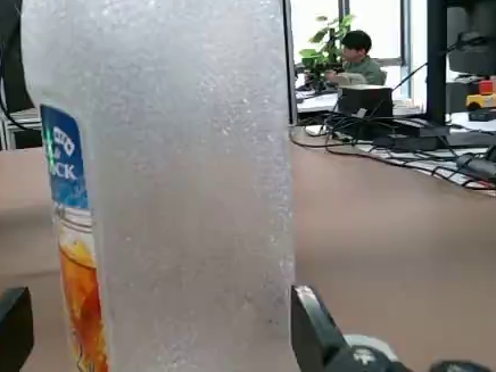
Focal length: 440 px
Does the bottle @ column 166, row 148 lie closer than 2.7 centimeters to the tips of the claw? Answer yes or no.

No

